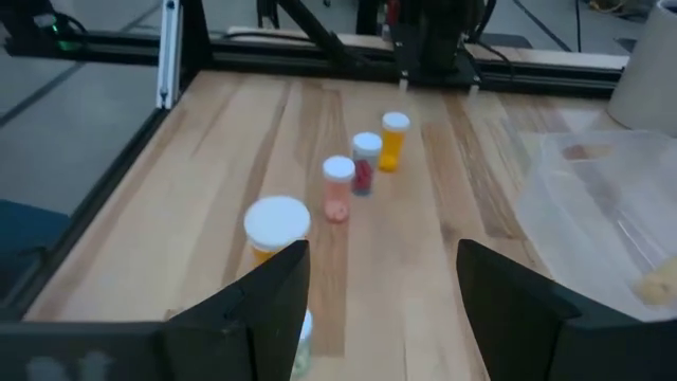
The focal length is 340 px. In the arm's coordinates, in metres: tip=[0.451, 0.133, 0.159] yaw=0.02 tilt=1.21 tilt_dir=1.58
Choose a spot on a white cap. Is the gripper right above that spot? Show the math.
White cap: pixel (278, 215)
Going straight down, the gripper lands: below the picture
Gap right in the picture ≈ -0.051 m
Gap up in the picture ≈ 0.100 m
Picture right, in the arm's axes = (cos(yaw), sin(yaw)) = (cos(0.02), sin(0.02)) = (1.000, 0.020)
Picture up, in the arm's axes = (-sin(yaw), cos(yaw)) = (-0.020, 1.000)
Move = gap right × picture right + gap up × picture up = -0.051 × (1.000, 0.020) + 0.100 × (-0.020, 1.000) = (-0.053, 0.099) m
New position = tip + move = (0.451, 0.133) + (-0.053, 0.099) = (0.398, 0.232) m
Distance to move = √((-0.053)² + 0.099²) = 0.112 m
Lined up (within 0.02 m)? 0.112 ≥ 0.02, so no
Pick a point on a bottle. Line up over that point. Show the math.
Bottle: pixel (340, 167)
Going straight down, the gripper lands: below the picture
Gap right in the picture ≈ -0.008 m
Gap up in the picture ≈ 0.159 m
Picture right, in the arm's axes = (cos(yaw), sin(yaw)) = (cos(0.02), sin(0.02)) = (1.000, 0.020)
Picture up, in the arm's axes = (-sin(yaw), cos(yaw)) = (-0.020, 1.000)
Move = gap right × picture right + gap up × picture up = -0.008 × (1.000, 0.020) + 0.159 × (-0.020, 1.000) = (-0.011, 0.159) m
New position = tip + move = (0.451, 0.133) + (-0.011, 0.159) = (0.440, 0.292) m
Distance to move = √((-0.011)² + 0.159²) = 0.159 m
Already lined up (within 0.02 m)? 0.159 ≥ 0.02, so no
